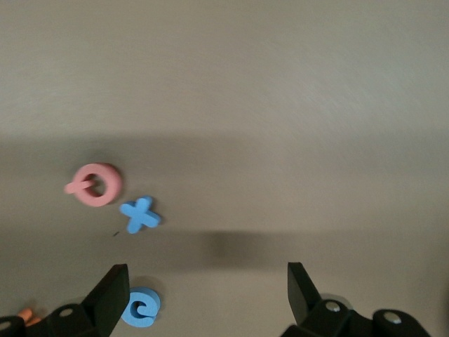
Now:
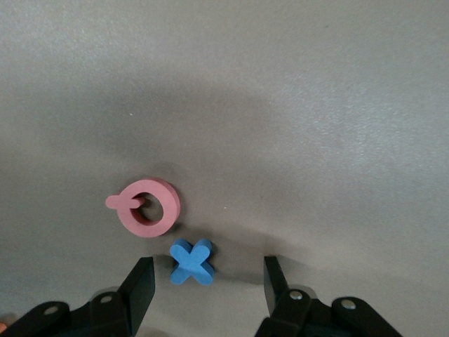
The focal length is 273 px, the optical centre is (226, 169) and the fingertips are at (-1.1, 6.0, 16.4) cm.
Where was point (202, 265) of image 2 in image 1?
[147, 213]
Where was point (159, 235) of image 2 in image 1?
[109, 201]
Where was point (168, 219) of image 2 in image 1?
[114, 188]
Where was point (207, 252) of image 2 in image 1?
[148, 203]
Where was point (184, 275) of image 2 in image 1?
[137, 225]
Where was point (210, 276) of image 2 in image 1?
[155, 220]
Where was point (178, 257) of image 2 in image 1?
[128, 212]
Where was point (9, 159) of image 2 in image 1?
out of view
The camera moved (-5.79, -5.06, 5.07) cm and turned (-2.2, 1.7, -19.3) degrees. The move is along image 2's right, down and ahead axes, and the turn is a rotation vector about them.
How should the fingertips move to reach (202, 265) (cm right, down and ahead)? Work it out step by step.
Same point in image 1: (147, 213)
Lens distortion: small
Corrected for the turn = (147, 213) rotated by (2.2, -1.7, 19.3) degrees = (130, 173)
Parallax in y = 173 - 265 = -92 px
Pixels from centre = 173 - 169 = 4 px
Depth = (focal length * move down - pixels from centre * move ahead) / parallax = (273 * (-5.06) - 4 * 5.07) / (-92) = (-1381.38 - 20.28) / (-92) = -1401.66 / (-92) = 15.2 cm
Right of the camera = (x - centre x) * depth / focal length = (202 - 226) * 15.2 / 273 = -1.3 cm
Down from the camera = (y - centre y) * depth / focal length = (265 - 169) * 15.2 / 273 = 5.3 cm
Offset = (right, down, depth) - fingertips = (-1.3, 5.3, 15.2) - (-1.1, 6.0, 16.4) = (-0.2, -0.7, -1.2) cm
Is that point where the fingertips would close? yes
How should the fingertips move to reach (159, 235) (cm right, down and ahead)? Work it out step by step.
Same point in image 1: (109, 201)
Lens distortion: small
Corrected for the turn = (109, 201) rotated by (2.2, -1.7, 19.3) degrees = (97, 149)
Parallax in y = 149 - 235 = -86 px
Pixels from centre = 149 - 169 = -20 px
Depth = (focal length * move down - pixels from centre * move ahead) / parallax = (273 * (-5.06) - (-20) * 5.07) / (-86) = (-1381.38 - (-101.4)) / (-86) = -1279.98 / (-86) = 14.9 cm
Right of the camera = (x - centre x) * depth / focal length = (159 - 226) * 14.9 / 273 = -3.7 cm
Down from the camera = (y - centre y) * depth / focal length = (235 - 169) * 14.9 / 273 = 3.6 cm
Offset = (right, down, depth) - fingertips = (-3.7, 3.6, 14.9) - (-1.1, 6.0, 16.4) = (-2.6, -2.4, -1.5) cm
Is that point where the fingertips would close? no
